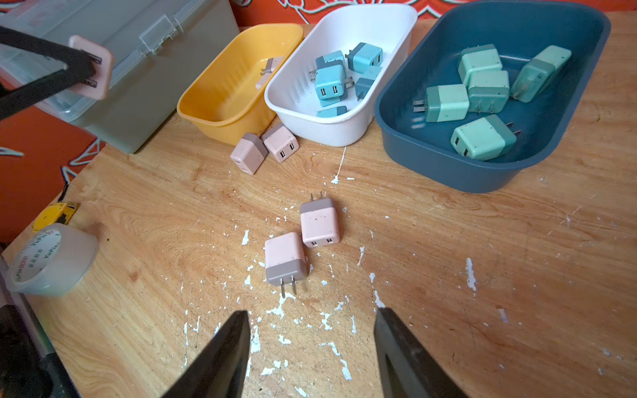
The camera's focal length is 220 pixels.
Q1. Which way, up or down in the wrist camera picture, should the jaws move so they point straight at the dark blue plastic tray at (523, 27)?
A1. up

Q2. Left or right of the claw is the tape roll?
A2. left

Q3. Do you need to move left to be aligned with the dark blue plastic tray?
A3. no

Q4. Is the fingertip distance to the pink plug at (319, 221) shorter than 0.1 m?
A4. no

